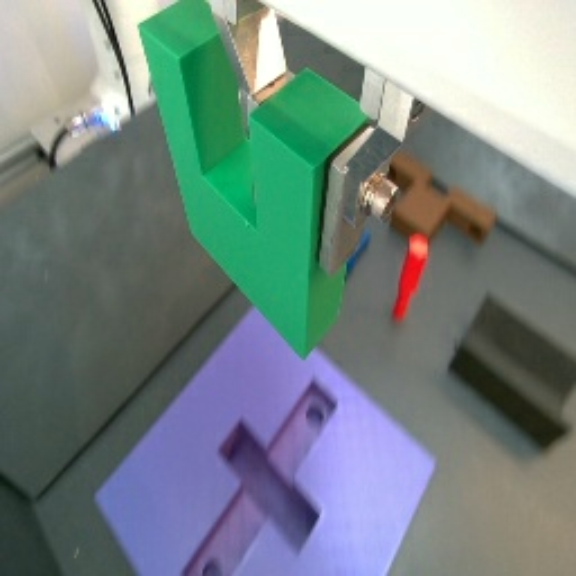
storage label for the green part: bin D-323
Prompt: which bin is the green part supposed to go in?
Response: bin D-323

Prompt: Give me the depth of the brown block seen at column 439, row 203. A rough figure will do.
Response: Maybe 54 centimeters.

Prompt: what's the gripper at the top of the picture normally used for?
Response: it's used for grabbing and holding objects so they can be moved around.

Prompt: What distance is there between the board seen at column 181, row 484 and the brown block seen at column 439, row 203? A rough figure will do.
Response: Around 46 centimeters, point to point.

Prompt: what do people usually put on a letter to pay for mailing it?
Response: a postage stamp

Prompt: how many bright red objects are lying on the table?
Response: there is one bright red object on the table.

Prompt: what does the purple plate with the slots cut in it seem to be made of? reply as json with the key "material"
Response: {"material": "plastic"}

